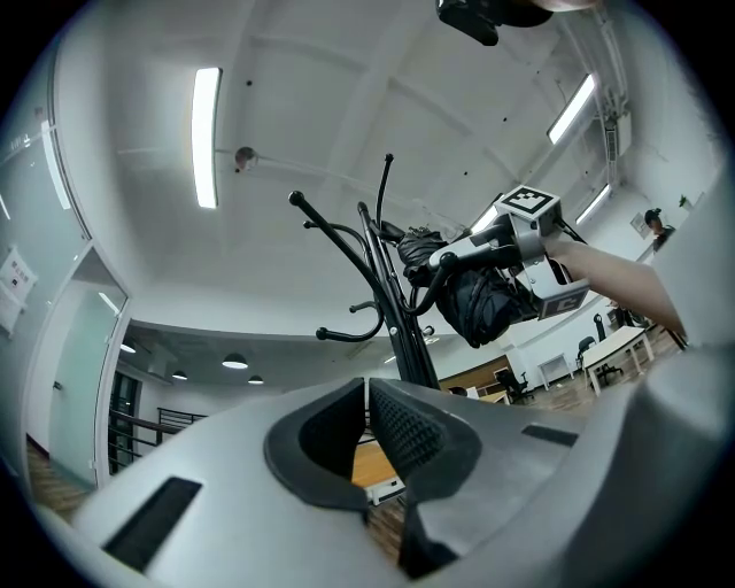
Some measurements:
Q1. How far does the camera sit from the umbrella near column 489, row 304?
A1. Approximately 0.17 metres

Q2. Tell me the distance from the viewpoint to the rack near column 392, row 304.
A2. Approximately 0.27 metres

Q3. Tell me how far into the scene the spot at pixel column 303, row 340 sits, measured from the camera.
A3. Approximately 2.34 metres

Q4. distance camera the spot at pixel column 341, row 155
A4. Approximately 1.91 metres

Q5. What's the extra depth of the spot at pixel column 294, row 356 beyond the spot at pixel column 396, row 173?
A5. Approximately 3.22 metres

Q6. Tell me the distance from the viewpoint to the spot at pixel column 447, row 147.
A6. Approximately 1.93 metres

